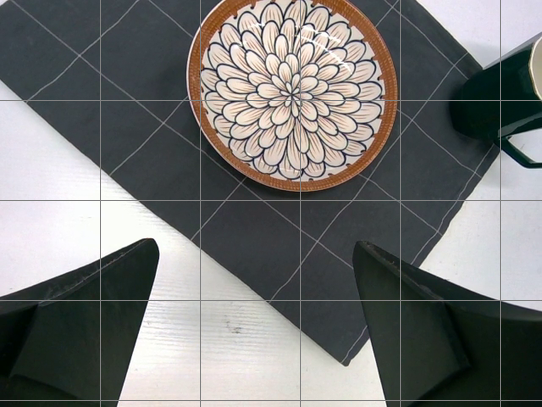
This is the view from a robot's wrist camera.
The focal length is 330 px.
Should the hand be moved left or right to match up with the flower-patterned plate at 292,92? right
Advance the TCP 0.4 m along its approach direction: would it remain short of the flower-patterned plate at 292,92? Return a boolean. false
